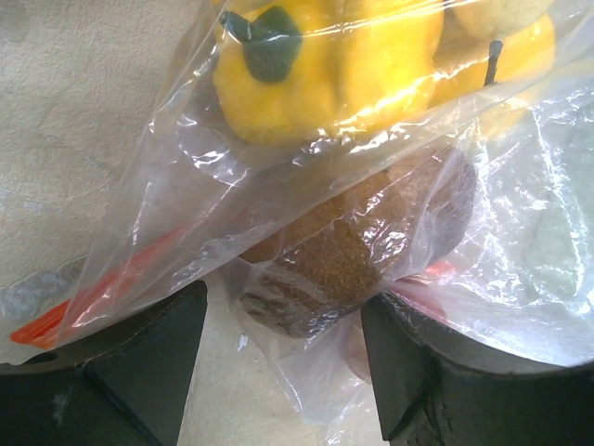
Where's the yellow pepper at [308, 70] relative to the claw, left or right?
Right.

How far ahead, along the approach direction, is the yellow pepper at [308, 70] from the gripper fingers?
3.5 cm.

